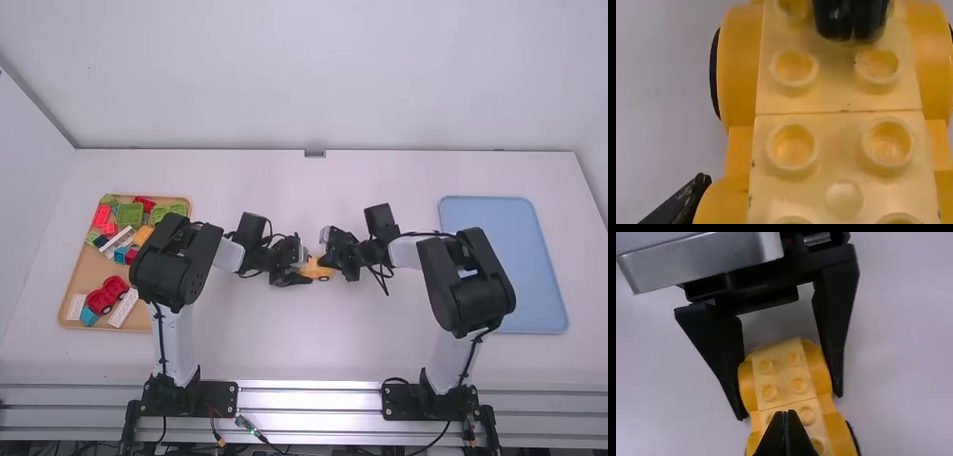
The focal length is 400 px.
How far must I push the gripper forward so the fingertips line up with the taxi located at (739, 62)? Approx. 1.1 cm.
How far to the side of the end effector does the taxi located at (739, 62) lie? Around 2.1 cm left.
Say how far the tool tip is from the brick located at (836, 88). Approximately 3.3 cm.
